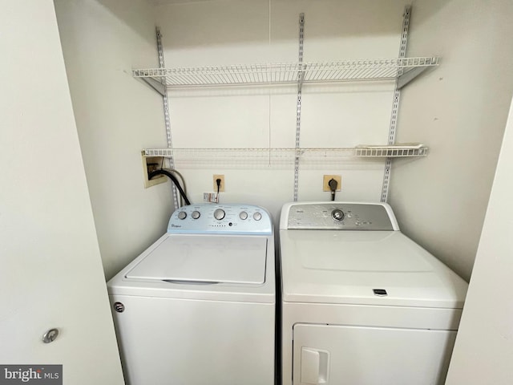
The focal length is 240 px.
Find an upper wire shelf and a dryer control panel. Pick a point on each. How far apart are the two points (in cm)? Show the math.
Upper wire shelf: at (288, 74), depth ≈ 127.9 cm
Dryer control panel: at (338, 216), depth ≈ 121.8 cm
Gap in the image plane ≈ 80.0 cm
Depth gap = 127.9 − 121.8 = 6.1 cm
Distance = √(gap in the image plane² + depth gap²) = √(80.0² + 6.1²) = 80.2 cm
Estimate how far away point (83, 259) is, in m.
0.738
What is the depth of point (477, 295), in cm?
67.2
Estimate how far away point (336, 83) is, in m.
1.289
